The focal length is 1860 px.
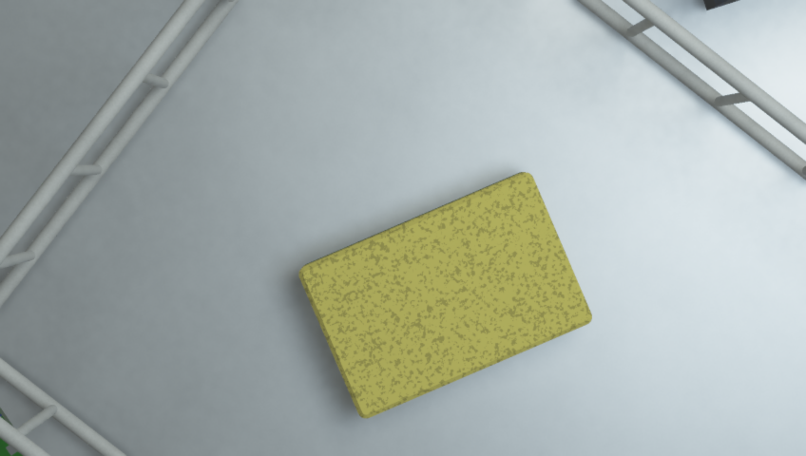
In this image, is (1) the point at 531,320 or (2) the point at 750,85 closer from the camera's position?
(2) the point at 750,85

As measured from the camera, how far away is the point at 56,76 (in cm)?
83.9

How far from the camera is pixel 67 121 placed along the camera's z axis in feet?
2.756

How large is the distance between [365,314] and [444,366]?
42 mm

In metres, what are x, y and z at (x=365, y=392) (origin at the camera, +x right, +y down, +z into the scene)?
(-0.017, 0.073, 0.820)

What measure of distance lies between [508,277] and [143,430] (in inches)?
7.13

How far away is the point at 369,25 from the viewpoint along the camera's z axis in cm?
83.9

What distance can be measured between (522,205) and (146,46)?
0.604ft

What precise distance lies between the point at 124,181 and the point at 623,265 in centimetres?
22.9

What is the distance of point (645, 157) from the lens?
0.841m

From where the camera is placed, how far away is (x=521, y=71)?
0.840 metres

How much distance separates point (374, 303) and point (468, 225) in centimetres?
5.4

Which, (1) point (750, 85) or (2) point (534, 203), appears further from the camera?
(2) point (534, 203)

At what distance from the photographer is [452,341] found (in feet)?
2.688

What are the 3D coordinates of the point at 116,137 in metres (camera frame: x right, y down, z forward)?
(-0.128, -0.041, 0.833)

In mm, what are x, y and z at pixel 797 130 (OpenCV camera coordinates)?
(158, -39, 746)

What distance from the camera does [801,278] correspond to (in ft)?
2.767

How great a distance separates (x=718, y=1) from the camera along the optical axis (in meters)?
0.805

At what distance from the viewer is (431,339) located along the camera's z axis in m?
0.819

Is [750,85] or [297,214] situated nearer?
[750,85]

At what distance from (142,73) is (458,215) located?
158 millimetres
